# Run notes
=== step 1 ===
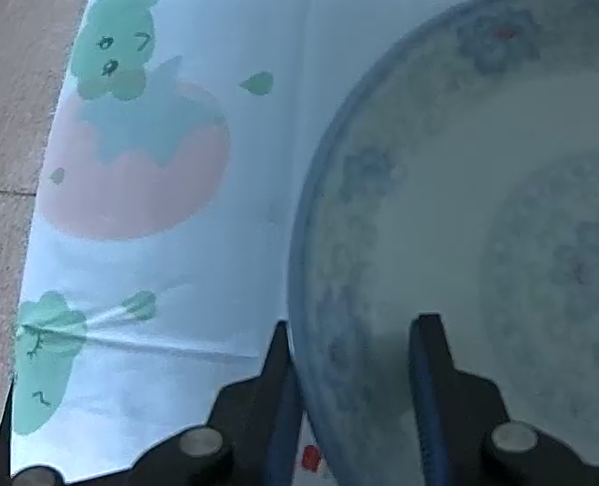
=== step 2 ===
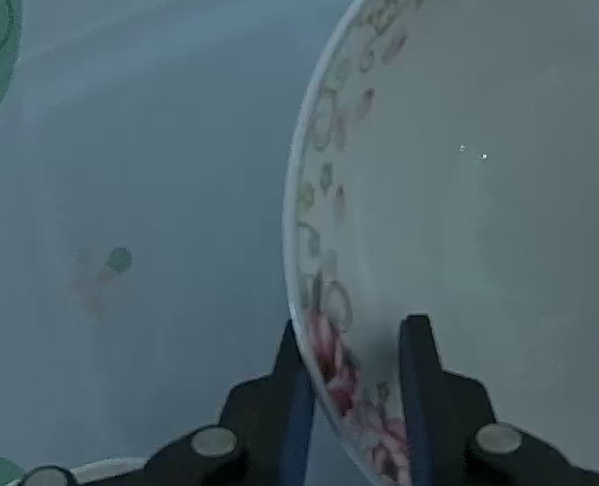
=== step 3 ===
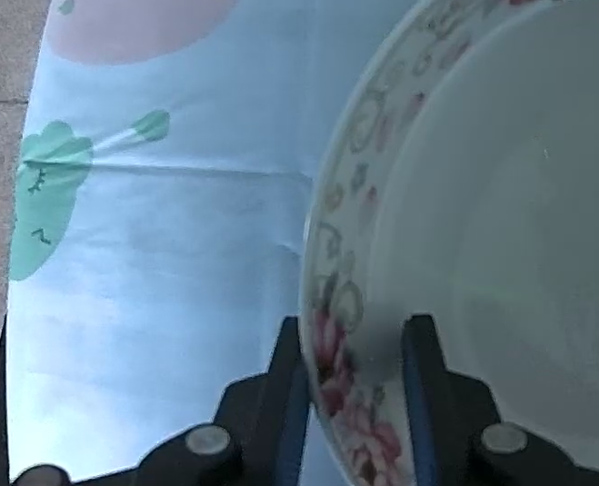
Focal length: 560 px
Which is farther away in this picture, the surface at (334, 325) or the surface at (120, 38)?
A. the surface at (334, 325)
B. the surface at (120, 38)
B
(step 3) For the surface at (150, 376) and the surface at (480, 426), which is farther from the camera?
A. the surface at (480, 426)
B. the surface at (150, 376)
B
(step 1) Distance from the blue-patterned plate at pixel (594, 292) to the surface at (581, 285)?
0.4 centimetres.
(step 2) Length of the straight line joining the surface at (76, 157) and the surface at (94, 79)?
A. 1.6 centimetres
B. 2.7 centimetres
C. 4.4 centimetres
B
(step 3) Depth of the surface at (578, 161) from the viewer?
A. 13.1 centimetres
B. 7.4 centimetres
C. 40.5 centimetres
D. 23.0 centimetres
A
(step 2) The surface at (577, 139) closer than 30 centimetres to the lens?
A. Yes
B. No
A
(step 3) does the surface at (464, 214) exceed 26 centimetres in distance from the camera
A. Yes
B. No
B
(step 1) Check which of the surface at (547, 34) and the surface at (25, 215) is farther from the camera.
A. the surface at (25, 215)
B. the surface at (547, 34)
A
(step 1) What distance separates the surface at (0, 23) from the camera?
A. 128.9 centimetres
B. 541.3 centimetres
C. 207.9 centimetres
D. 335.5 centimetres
A
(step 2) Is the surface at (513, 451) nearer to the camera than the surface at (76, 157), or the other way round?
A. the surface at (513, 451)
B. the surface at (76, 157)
A
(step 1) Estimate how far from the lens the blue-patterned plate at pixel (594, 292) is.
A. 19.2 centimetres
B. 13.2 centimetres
B
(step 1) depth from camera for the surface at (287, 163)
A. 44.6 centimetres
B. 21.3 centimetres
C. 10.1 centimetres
B
